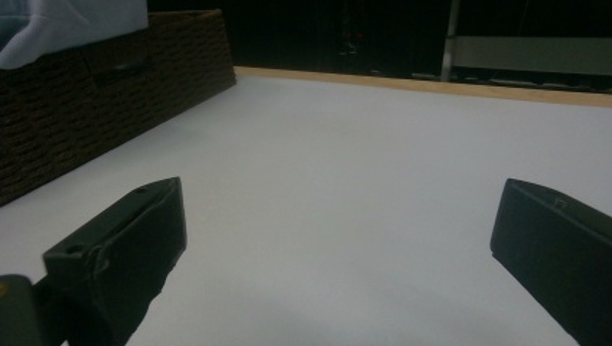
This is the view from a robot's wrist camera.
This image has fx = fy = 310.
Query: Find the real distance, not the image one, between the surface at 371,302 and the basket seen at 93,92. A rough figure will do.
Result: ~38cm
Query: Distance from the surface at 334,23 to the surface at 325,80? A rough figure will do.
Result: ~136cm
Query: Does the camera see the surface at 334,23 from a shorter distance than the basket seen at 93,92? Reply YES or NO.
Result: NO
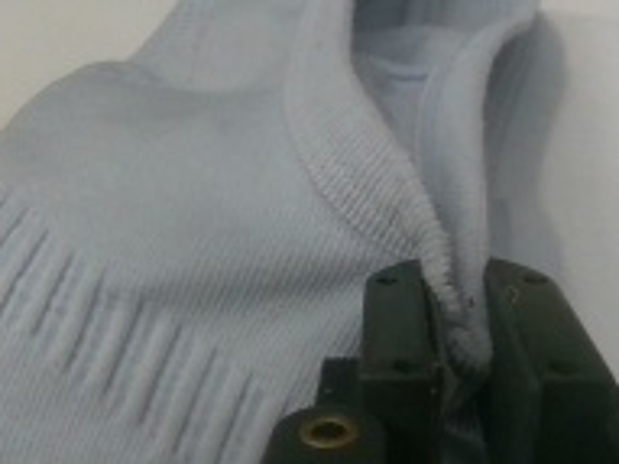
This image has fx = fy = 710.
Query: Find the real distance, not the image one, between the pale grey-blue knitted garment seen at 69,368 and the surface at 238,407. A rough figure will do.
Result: ~3cm
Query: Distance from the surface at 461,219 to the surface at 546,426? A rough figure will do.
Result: ~6cm
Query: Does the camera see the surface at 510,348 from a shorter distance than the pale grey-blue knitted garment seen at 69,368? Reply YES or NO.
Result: YES
